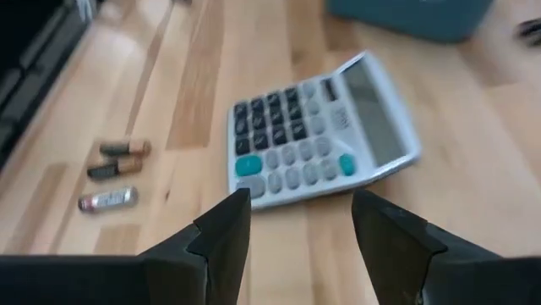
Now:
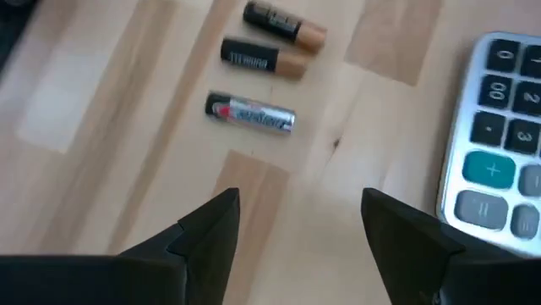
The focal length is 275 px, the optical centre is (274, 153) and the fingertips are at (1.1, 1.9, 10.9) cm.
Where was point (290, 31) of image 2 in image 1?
[125, 150]
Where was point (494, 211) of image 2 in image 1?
[256, 185]
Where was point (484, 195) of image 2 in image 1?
[249, 179]
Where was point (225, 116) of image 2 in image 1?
[91, 207]
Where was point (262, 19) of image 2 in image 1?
[109, 151]
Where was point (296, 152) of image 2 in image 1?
[143, 211]
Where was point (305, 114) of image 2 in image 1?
[146, 187]
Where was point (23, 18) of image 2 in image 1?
out of view
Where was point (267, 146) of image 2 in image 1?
[125, 215]
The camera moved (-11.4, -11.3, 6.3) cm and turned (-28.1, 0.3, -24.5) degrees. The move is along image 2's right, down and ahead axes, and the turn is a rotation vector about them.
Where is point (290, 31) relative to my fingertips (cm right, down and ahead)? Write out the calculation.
In image 1: (125, 150)
Lens distortion: small
Corrected for the turn = (125, 150) rotated by (28.1, -0.3, 24.5) degrees = (142, -75)
Parallax in x = 142 - 290 = -148 px
Pixels from centre = 142 - 274 = -132 px
Depth = (focal length · move right - pixels from centre · move ahead) / parallax = (275 · (-11.4) - (-132) · 6.3) / (-148) = (-3135 - (-831.6)) / (-148) = -2303.4 / (-148) = 15.6 cm
Right of the camera = (x - centre x) · depth / focal length = (290 - 274) · 15.6 / 275 = 0.9 cm
Down from the camera = (y - centre y) · depth / focal length = (31 - 153) · 15.6 / 275 = -6.9 cm
Offset = (right, down, depth) - fingertips = (0.9, -6.9, 15.6) - (1.1, 1.9, 10.9) = (-0.2, -8.8, 4.7) cm
Would the fingertips close on that exact spot? no
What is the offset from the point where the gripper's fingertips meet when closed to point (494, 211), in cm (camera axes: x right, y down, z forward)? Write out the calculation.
In image 1: (256, 185)
Lens distortion: small
Corrected for the turn = (256, 185) rotated by (28.1, -0.3, 24.5) degrees = (271, 37)
Parallax in x = 271 - 494 = -223 px
Pixels from centre = 271 - 274 = -3 px
Depth = (focal length · move right - pixels from centre · move ahead) / parallax = (275 · (-11.4) - (-3) · 6.3) / (-223) = (-3135 - (-18.9)) / (-223) = -3116.1 / (-223) = 14.0 cm
Right of the camera = (x - centre x) · depth / focal length = (494 - 274) · 14.0 / 275 = 11.2 cm
Down from the camera = (y - centre y) · depth / focal length = (211 - 153) · 14.0 / 275 = 3.0 cm
Offset = (right, down, depth) - fingertips = (11.2, 3.0, 14.0) - (1.1, 1.9, 10.9) = (10.1, 1.1, 3.1) cm
Would the fingertips close on that exact spot? no
